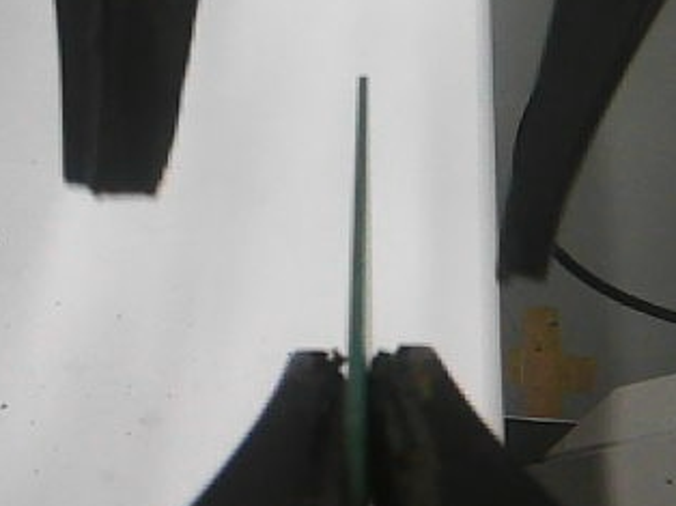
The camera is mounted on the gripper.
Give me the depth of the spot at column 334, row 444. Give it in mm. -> 99 millimetres from the camera.
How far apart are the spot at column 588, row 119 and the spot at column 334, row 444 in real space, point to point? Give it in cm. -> Best guess: 5.7 centimetres.
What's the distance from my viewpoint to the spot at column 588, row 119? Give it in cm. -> I'd say 13.2 centimetres.
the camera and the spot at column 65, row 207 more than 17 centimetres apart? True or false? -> true
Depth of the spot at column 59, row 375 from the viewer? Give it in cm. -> The camera is 32.9 centimetres from the spot at column 59, row 375.
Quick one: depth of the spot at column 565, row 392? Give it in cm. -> Somewhere near 121.3 centimetres.
